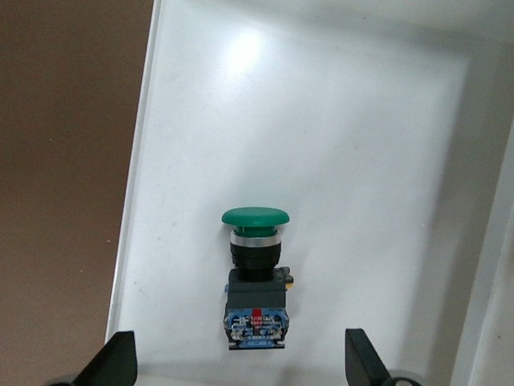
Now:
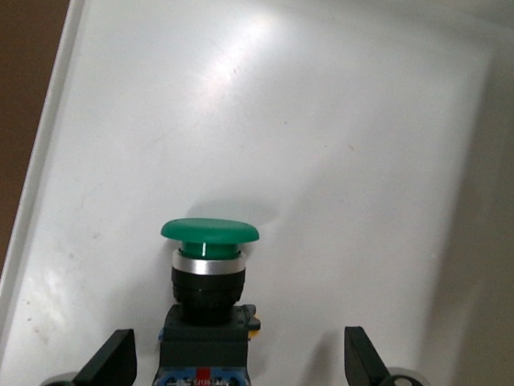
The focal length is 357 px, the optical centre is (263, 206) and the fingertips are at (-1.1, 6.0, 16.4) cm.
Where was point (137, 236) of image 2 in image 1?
[203, 221]
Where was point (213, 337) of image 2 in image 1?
[262, 288]
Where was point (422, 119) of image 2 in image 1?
[411, 120]
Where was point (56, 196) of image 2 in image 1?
[145, 198]
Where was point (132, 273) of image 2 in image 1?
[201, 247]
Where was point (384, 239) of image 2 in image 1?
[384, 214]
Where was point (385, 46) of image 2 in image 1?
[381, 64]
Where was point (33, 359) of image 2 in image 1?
[140, 308]
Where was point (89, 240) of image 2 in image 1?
[170, 227]
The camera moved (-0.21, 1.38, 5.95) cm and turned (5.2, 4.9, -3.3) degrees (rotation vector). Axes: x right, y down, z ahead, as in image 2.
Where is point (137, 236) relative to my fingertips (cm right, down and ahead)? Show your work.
Same point in image 1: (203, 221)
Lens distortion: small
With the camera's turn undone = (203, 221) rotated by (-5.2, -4.9, 3.3) degrees = (169, 250)
Shift in x = 169 - 137 = 32 px
Pixels from centre = 169 - 263 = -94 px
Depth = (focal length × move right - pixels from centre × move ahead) / shift = (357 × (-0.21) - (-94) × 5.95) / 32 = (-74.97 - (-559.3)) / 32 = 484.33 / 32 = 15.1 cm
Right of the camera = (x - centre x) × depth / focal length = (137 - 263) × 15.1 / 357 = -5.3 cm
Down from the camera = (y - centre y) × depth / focal length = (236 - 206) × 15.1 / 357 = 1.3 cm
From the fingertips = (right, down, depth) - fingertips = (-5.3, 1.3, 15.1) - (-1.1, 6.0, 16.4) = (-4.2, -4.7, -1.3) cm
Between the fingers? no
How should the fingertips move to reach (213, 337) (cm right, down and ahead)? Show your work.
Same point in image 1: (262, 288)
Lens distortion: small
With the camera's turn undone = (262, 288) rotated by (-5.2, -4.9, 3.3) degrees = (225, 322)
Shift in y = 322 - 337 = -15 px
Pixels from centre = 322 - 206 = 116 px
Depth = (focal length × move down - pixels from centre × move ahead) / shift = (357 × 1.38 - 116 × 5.95) / (-15) = (492.66 - 690.2) / (-15) = -197.54 / (-15) = 13.2 cm
Right of the camera = (x - centre x) × depth / focal length = (213 - 263) × 13.2 / 357 = -1.8 cm
Down from the camera = (y - centre y) × depth / focal length = (337 - 206) × 13.2 / 357 = 4.8 cm
From the fingertips = (right, down, depth) - fingertips = (-1.8, 4.8, 13.2) - (-1.1, 6.0, 16.4) = (-0.7, -1.2, -3.2) cm
Between the fingers? maybe
